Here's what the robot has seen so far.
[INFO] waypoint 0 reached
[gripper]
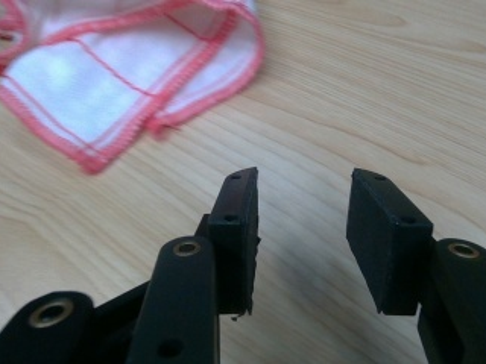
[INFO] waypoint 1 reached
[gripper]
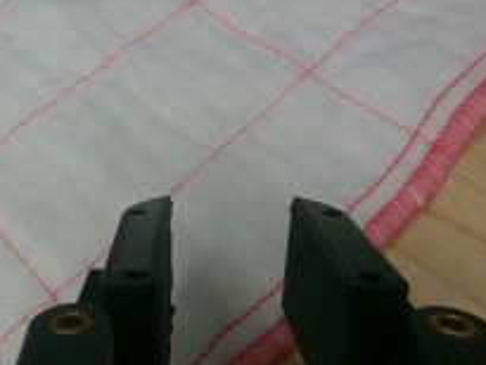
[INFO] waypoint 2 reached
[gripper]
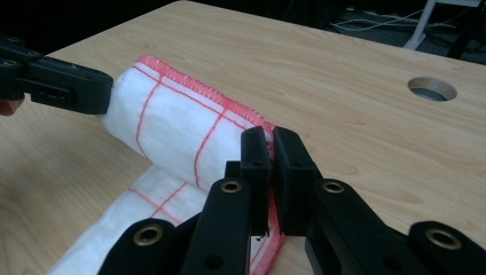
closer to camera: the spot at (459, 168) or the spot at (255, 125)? the spot at (255, 125)
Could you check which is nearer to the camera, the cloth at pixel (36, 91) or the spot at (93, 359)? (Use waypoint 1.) the spot at (93, 359)
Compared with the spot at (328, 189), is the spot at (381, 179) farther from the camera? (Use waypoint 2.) yes
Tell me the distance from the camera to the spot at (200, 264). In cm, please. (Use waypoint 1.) approximately 12.1 cm
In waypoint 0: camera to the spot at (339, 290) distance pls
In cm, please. approximately 11.7 cm
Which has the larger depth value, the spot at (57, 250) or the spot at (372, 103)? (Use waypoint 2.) the spot at (372, 103)
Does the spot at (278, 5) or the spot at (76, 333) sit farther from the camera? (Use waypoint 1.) the spot at (278, 5)
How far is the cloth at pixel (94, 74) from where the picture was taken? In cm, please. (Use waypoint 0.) approximately 17.1 cm
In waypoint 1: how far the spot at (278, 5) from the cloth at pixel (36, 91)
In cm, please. approximately 8.3 cm
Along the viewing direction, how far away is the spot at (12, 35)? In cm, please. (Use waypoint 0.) approximately 21.2 cm
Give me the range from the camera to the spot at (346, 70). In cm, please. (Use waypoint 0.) approximately 17.5 cm
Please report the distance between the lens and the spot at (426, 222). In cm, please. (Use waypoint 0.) approximately 6.9 cm
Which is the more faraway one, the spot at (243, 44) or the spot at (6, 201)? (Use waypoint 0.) the spot at (243, 44)
